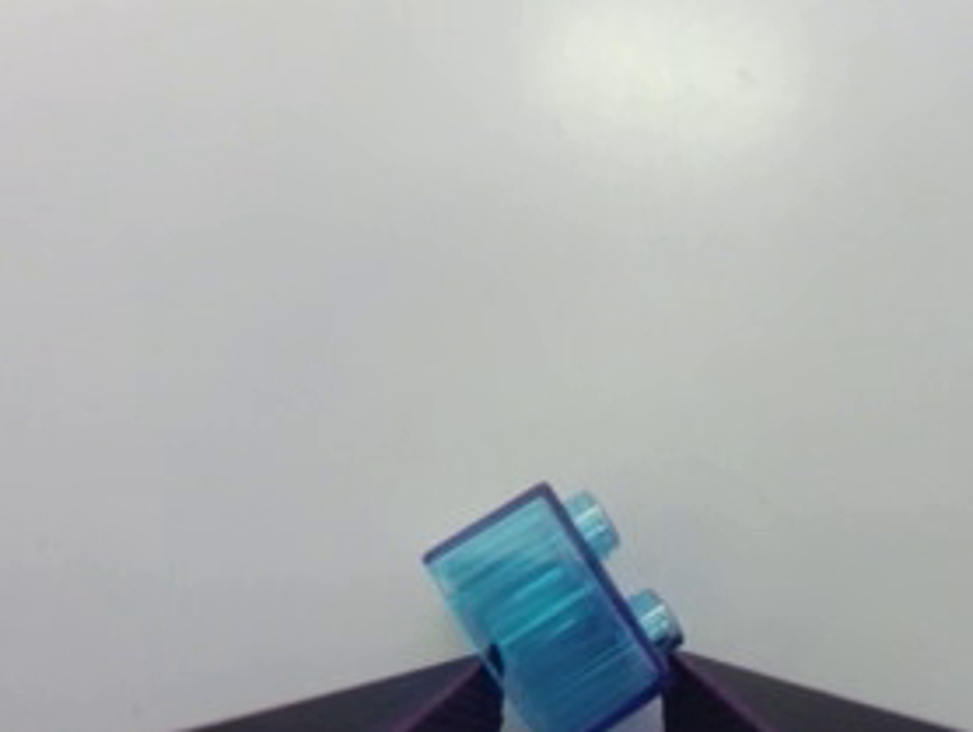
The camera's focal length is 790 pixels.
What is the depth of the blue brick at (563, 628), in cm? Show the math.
Actual size ≈ 3.2 cm
Endpoints: (496, 513), (616, 718)
Apparent size = √((616 − 496)² + (718 − 513)²) = 238 px
Depth = focal length × actual size ÷ apparent size = 790 × 3.2 ÷ 238 = 10.6 cm
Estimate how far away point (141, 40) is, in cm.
15.7
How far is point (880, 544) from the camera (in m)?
0.126
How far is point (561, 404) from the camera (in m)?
0.134
